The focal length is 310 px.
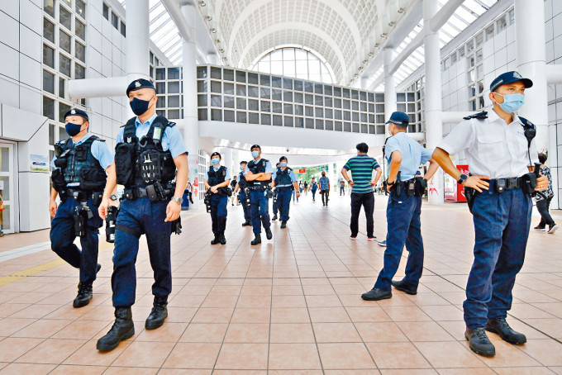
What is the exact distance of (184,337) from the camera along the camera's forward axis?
241 centimetres

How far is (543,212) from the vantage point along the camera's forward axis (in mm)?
6664

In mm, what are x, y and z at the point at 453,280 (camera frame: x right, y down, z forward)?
(2063, 1113, 3715)

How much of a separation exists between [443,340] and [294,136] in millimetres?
20003

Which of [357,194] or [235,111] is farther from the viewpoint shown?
[235,111]

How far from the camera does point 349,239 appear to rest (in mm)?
6727

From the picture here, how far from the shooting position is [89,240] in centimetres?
311

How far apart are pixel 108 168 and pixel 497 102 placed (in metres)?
3.44

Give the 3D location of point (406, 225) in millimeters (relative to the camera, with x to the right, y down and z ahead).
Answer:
(1274, 383, 3158)

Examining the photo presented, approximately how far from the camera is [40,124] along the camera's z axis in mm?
9219

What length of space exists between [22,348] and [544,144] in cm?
1357

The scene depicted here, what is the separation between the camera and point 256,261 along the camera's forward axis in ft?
16.0

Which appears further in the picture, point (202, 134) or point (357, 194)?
point (202, 134)

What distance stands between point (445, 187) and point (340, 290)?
1790 centimetres

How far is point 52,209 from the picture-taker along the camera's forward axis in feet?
10.9

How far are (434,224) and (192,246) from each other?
22.4ft

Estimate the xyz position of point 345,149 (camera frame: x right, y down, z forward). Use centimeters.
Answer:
(513, -297, 2453)

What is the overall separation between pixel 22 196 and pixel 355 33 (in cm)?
2862

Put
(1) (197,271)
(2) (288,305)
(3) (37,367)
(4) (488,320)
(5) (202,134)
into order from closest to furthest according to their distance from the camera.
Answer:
(3) (37,367), (4) (488,320), (2) (288,305), (1) (197,271), (5) (202,134)

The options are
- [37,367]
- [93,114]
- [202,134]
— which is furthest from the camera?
[202,134]

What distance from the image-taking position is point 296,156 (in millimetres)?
38281

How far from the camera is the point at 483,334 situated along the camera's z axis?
216cm

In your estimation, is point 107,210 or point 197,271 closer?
point 107,210
